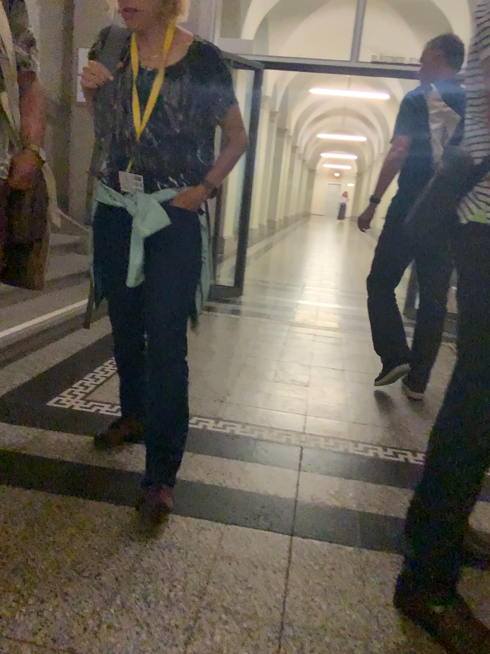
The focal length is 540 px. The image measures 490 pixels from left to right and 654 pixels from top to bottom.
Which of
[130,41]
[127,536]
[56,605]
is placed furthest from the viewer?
[130,41]

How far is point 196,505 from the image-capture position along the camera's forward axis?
5.59 feet

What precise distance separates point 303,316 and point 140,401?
2.66 meters

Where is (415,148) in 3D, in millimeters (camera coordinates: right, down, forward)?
(814, -812, 2564)

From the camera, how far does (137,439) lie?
2.07 metres

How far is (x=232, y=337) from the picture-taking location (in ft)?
12.3

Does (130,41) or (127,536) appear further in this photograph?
(130,41)

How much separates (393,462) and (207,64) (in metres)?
1.58

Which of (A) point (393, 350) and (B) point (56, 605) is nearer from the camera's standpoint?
(B) point (56, 605)

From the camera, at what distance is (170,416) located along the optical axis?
1.73 m

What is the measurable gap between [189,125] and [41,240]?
587mm

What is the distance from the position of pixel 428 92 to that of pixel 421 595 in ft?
6.73

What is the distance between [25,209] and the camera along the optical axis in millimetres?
1603

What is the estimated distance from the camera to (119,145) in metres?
1.66

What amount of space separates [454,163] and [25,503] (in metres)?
1.51

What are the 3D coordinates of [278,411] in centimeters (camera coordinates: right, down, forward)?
(16, 43, 254)

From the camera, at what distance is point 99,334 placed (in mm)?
3357

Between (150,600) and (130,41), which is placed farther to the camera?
(130,41)

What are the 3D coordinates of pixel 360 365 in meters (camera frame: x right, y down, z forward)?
(0.72, 0.28, 3.37)

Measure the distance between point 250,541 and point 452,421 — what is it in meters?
0.68

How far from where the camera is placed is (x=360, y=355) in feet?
11.8

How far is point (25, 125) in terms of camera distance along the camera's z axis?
1.53 metres

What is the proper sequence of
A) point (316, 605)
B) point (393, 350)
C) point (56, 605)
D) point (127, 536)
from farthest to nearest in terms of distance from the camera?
1. point (393, 350)
2. point (127, 536)
3. point (316, 605)
4. point (56, 605)
